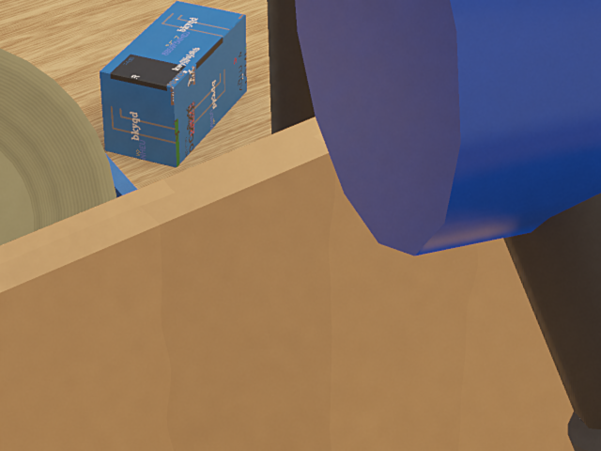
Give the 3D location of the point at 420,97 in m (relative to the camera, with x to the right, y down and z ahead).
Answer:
(0.019, -0.020, 0.254)

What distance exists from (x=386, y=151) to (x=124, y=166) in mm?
1031

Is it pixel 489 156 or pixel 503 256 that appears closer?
pixel 489 156

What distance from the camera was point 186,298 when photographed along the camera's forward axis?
19.85 inches

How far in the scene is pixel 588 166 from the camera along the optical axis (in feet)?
0.841

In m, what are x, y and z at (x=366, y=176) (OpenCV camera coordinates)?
(0.012, -0.009, 0.286)

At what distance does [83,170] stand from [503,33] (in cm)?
72.3

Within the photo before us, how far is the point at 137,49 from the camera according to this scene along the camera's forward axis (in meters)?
1.299

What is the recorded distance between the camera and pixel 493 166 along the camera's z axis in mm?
249

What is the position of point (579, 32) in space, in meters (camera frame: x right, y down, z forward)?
(0.042, -0.029, 0.243)

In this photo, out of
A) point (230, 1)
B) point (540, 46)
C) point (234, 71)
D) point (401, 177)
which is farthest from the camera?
point (230, 1)

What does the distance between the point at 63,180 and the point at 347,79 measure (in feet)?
2.220

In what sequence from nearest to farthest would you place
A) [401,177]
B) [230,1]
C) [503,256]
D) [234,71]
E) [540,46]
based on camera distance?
[540,46], [401,177], [503,256], [234,71], [230,1]

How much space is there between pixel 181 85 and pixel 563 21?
1034mm

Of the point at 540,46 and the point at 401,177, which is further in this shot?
the point at 401,177

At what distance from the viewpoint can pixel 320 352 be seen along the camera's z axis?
561 millimetres

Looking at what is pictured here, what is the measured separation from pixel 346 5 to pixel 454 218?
0.047 m

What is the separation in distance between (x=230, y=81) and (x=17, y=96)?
0.410 metres

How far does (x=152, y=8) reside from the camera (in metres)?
1.521

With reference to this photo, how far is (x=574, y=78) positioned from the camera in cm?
24.5

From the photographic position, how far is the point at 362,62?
0.277 m

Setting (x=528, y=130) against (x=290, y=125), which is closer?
(x=528, y=130)

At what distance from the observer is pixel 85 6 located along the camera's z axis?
5.004 ft
